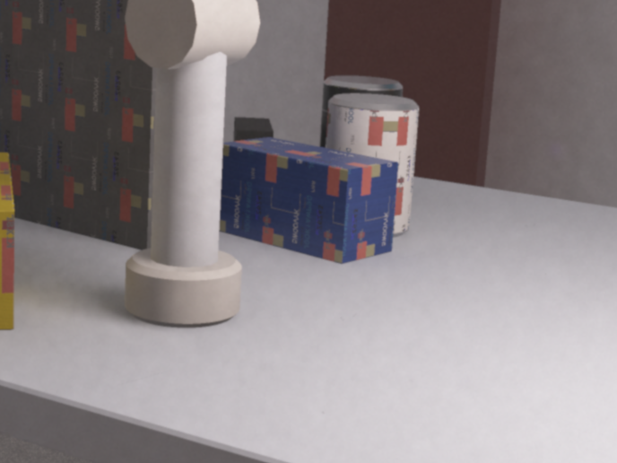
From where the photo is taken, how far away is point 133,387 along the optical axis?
25.28 inches

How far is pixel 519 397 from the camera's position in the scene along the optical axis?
66.2 centimetres

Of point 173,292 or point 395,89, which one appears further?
point 395,89

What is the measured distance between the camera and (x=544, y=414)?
639mm

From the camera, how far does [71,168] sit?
0.95 meters

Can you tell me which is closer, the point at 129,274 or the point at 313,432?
the point at 313,432

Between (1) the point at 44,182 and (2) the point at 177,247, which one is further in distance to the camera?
(1) the point at 44,182

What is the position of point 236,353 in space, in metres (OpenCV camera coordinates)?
(-0.041, 0.070, 0.703)

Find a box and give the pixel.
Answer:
(308, 198)

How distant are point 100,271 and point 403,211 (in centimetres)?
27.1

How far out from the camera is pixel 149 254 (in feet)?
2.53

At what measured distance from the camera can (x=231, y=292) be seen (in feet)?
2.47

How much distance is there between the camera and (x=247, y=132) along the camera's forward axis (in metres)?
1.19

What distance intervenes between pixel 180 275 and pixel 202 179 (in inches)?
2.29

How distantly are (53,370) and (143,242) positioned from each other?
0.870ft

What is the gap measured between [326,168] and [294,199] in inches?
1.63

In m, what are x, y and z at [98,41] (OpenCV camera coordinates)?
(-0.156, -0.141, 0.912)

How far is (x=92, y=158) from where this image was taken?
0.93 meters
